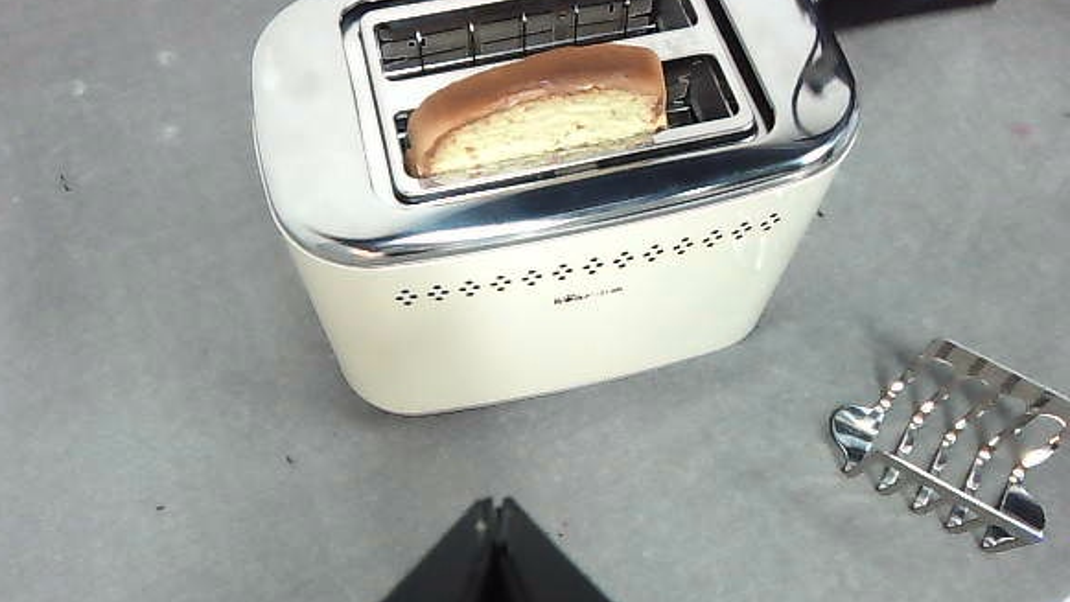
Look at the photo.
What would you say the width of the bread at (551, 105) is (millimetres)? 39
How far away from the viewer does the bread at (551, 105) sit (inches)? 12.5
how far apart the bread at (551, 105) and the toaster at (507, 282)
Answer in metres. 0.071
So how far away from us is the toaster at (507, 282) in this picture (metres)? 0.342
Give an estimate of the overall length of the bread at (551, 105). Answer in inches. 4.0
